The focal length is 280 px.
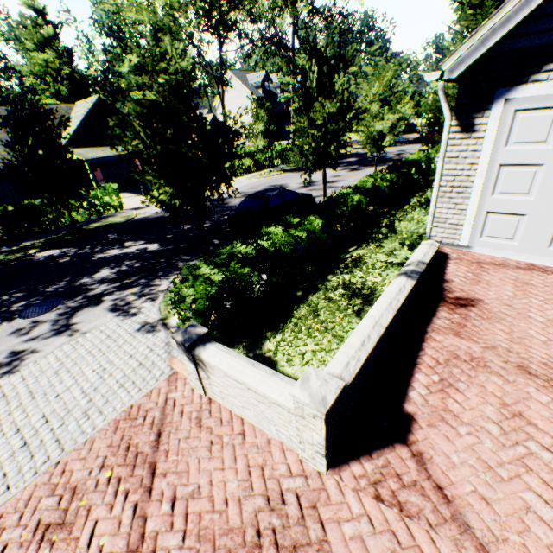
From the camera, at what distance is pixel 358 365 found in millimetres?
3502

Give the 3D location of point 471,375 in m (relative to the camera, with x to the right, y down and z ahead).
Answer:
(2.73, 1.38, 3.87)

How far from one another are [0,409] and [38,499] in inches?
99.1

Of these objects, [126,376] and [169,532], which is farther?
[126,376]

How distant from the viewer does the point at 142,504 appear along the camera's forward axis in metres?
3.57

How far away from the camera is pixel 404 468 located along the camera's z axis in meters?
3.20

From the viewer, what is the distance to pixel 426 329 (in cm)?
483

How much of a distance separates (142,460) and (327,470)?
9.09ft

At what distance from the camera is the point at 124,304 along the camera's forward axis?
8.41 metres

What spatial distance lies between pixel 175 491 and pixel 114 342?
4360 millimetres

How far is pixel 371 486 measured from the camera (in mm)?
3158

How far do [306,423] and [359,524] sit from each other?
42.7 inches

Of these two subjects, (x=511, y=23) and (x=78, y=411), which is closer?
(x=511, y=23)

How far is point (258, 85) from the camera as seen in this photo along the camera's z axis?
4559cm

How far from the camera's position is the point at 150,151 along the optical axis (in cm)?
725

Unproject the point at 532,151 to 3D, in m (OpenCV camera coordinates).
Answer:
(4.64, -2.26, 5.01)

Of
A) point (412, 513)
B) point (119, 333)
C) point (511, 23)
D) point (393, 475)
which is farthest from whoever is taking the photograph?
point (119, 333)

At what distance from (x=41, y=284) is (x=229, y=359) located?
10.2m

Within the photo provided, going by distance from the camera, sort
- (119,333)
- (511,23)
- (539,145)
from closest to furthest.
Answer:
(511,23), (539,145), (119,333)

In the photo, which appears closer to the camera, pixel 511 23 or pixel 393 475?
pixel 393 475

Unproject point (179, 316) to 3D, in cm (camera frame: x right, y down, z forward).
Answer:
(-219, 90, 623)

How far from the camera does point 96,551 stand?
321cm

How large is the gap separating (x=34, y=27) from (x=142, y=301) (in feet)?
222
